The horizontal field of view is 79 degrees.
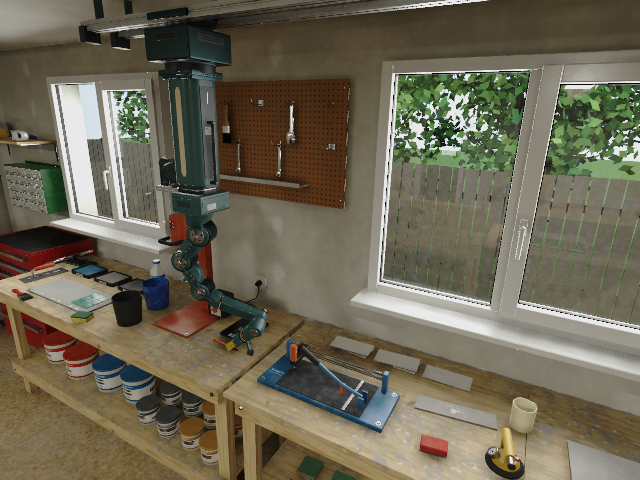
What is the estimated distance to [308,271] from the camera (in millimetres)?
2225

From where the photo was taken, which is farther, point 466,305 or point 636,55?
point 466,305

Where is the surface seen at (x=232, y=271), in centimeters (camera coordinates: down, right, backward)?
(20.4, -56.6, -252.2)

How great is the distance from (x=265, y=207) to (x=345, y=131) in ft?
2.200

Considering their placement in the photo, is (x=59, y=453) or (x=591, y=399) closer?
(x=591, y=399)

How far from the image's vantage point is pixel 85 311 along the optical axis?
7.180ft

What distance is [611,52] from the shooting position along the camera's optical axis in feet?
4.253

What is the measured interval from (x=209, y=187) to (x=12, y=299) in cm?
171.5

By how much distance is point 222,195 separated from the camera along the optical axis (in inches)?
64.93

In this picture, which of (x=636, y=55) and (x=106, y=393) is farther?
(x=106, y=393)

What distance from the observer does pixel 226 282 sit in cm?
257.5

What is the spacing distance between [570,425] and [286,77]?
6.429 ft

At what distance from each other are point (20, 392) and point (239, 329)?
2157 millimetres

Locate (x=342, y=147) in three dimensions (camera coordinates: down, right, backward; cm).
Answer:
(-45.3, 11.0, -190.8)

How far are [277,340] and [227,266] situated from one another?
756 millimetres

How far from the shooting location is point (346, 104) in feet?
6.046

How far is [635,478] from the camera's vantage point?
4.047 ft

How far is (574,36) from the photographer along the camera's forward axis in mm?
1391

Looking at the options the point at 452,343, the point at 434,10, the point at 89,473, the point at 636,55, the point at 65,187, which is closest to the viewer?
the point at 636,55

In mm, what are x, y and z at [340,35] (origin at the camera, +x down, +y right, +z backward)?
(-943, 95, -1797)

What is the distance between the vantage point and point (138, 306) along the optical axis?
2076 mm

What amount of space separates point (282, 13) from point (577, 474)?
5.876 feet

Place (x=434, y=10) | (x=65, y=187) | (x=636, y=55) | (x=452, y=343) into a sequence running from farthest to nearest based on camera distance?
1. (x=65, y=187)
2. (x=452, y=343)
3. (x=434, y=10)
4. (x=636, y=55)
